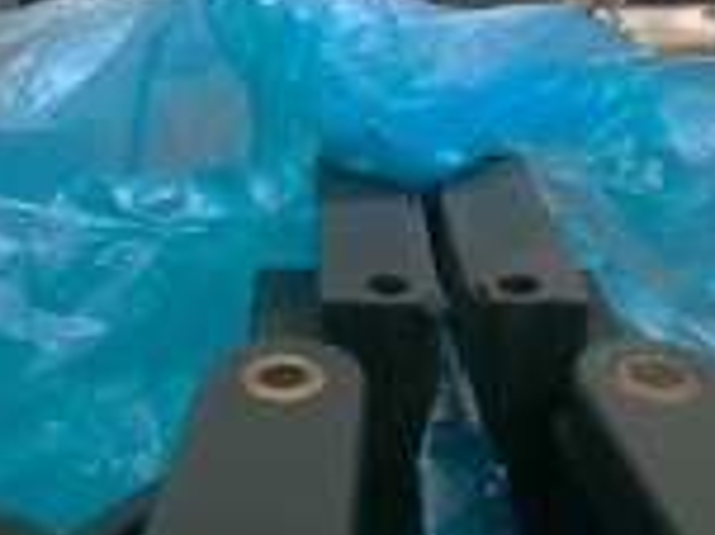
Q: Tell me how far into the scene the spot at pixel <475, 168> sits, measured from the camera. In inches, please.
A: I'd say 4.7 inches.
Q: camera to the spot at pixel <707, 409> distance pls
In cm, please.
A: I'd estimate 7.2 centimeters.
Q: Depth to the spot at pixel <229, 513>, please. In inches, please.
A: Its depth is about 2.4 inches.
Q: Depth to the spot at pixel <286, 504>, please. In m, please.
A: Approximately 0.063 meters.
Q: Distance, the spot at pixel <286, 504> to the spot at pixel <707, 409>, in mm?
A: About 30 millimeters apart.
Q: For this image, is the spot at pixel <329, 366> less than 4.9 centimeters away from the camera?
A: nope
